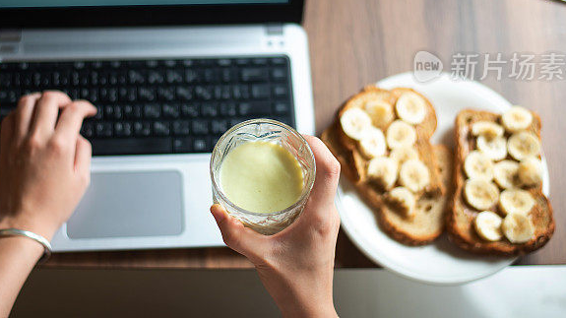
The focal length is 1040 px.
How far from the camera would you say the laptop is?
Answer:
Roughly 39.9 inches from the viewpoint.
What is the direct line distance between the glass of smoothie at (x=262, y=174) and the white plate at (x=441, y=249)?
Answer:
approx 8.1 inches
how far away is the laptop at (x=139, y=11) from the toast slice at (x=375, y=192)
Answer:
Roughly 11.3 inches in a straight line.
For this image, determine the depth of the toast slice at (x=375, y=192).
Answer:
Depth: 38.2 inches.
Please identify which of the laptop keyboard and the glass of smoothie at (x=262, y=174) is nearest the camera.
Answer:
The glass of smoothie is closer to the camera.
